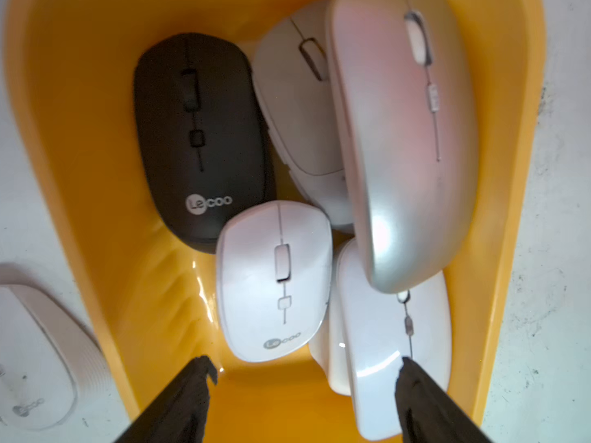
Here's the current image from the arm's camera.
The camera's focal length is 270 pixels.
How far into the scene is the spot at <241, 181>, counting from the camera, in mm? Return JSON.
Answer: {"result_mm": 128}
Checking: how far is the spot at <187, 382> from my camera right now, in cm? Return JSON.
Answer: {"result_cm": 8.2}
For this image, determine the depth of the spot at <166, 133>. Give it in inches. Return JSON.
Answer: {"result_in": 4.9}
